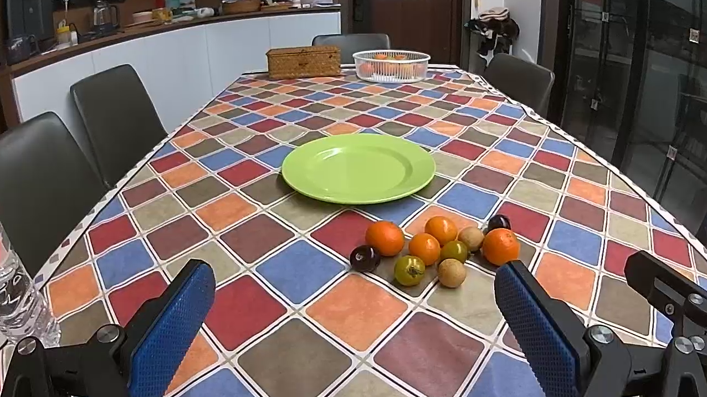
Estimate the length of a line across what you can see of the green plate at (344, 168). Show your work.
Real size ≈ 21.8 cm
Opposite edges: (282, 168), (435, 168)
Apparent size = 435 − 282 = 153 px
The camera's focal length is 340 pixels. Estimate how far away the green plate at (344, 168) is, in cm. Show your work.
Distance from the camera = focal length × real size / apparent size = 340 × 21.8 / 153 = 48.4 cm
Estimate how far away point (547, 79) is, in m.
0.781
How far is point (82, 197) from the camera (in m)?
0.680
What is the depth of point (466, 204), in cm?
42.6
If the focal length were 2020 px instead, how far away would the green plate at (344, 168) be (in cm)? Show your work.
Distance from the camera = focal length × real size / apparent size = 2020 × 21.8 / 153 = 287.8 cm
